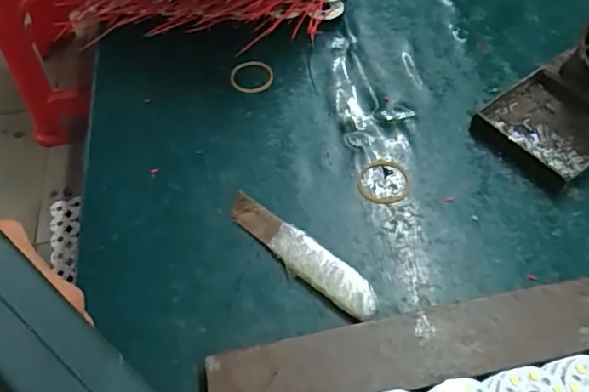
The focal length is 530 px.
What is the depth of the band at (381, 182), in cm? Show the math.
Endpoints: (356, 182), (410, 182)
True size ≈ 3.4 cm
Apparent size = 410 − 356 = 54 px
Distance from the camera = focal length × true size ÷ apparent size = 530 × 3.4 ÷ 54 = 33.4 cm
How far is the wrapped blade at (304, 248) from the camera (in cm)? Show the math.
Endpoints: (233, 202), (376, 310)
True size ≈ 10.3 cm
Apparent size = √((376 − 233)² + (310 − 202)²) = 179 px
Distance from the camera = focal length × true size ÷ apparent size = 530 × 10.3 ÷ 179 = 30.5 cm
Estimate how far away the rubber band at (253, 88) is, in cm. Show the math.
Endpoints: (229, 77), (274, 77)
True size ≈ 3.3 cm
Apparent size = 274 − 229 = 45 px
Distance from the camera = focal length × true size ÷ apparent size = 530 × 3.3 ÷ 45 = 38.9 cm
